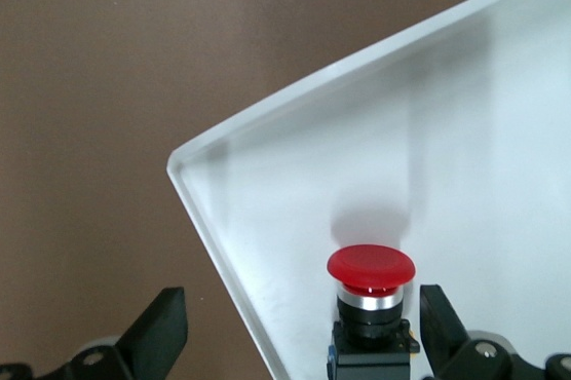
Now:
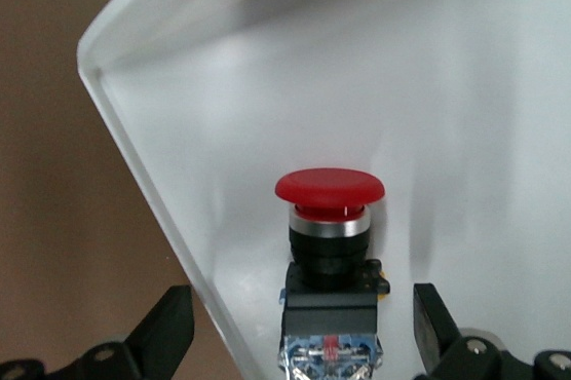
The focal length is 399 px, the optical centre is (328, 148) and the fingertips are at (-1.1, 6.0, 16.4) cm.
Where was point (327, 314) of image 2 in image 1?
[369, 370]
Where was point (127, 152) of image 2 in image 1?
[202, 229]
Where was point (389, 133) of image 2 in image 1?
[414, 214]
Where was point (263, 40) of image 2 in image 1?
[315, 141]
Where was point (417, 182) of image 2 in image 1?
[438, 254]
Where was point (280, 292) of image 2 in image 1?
[329, 349]
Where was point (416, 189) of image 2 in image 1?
[438, 259]
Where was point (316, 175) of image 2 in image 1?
[360, 256]
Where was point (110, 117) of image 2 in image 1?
[189, 202]
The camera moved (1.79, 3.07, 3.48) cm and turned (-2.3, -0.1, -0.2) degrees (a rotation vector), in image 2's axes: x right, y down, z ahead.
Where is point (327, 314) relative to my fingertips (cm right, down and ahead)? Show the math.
Match in image 1: (369, 370)
Lens distortion: small
With the camera's turn undone = (369, 370) rotated by (2.3, 0.1, 0.2) degrees = (368, 350)
Shift in x = 368 - 327 = 41 px
Pixels from centre = 368 - 328 = 40 px
Depth = (focal length * move right - pixels from centre * move ahead) / shift = (399 * 1.79 - 40 * 3.48) / 41 = (714.21 - 139.2) / 41 = 575.01 / 41 = 14.0 cm
Right of the camera = (x - centre x) * depth / focal length = (327 - 328) * 14.0 / 399 = 0.0 cm
Down from the camera = (y - centre y) * depth / focal length = (314 - 148) * 14.0 / 399 = 5.8 cm
From the fingertips = (right, down, depth) - fingertips = (0.0, 5.8, 14.0) - (-1.1, 6.0, 16.4) = (1.1, -0.2, -2.4) cm
Between the fingers? yes
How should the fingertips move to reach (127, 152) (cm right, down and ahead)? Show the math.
Match in image 1: (202, 229)
Lens distortion: small
With the camera's turn undone = (202, 229) rotated by (2.3, 0.1, 0.2) degrees = (203, 212)
Shift in x = 203 - 127 = 76 px
Pixels from centre = 203 - 328 = -125 px
Depth = (focal length * move right - pixels from centre * move ahead) / shift = (399 * 1.79 - (-125) * 3.48) / 76 = (714.21 - (-435)) / 76 = 1149.21 / 76 = 15.1 cm
Right of the camera = (x - centre x) * depth / focal length = (127 - 328) * 15.1 / 399 = -7.6 cm
Down from the camera = (y - centre y) * depth / focal length = (152 - 148) * 15.1 / 399 = 0.2 cm
From the fingertips = (right, down, depth) - fingertips = (-7.6, 0.2, 15.1) - (-1.1, 6.0, 16.4) = (-6.5, -5.8, -1.3) cm
Between the fingers? no
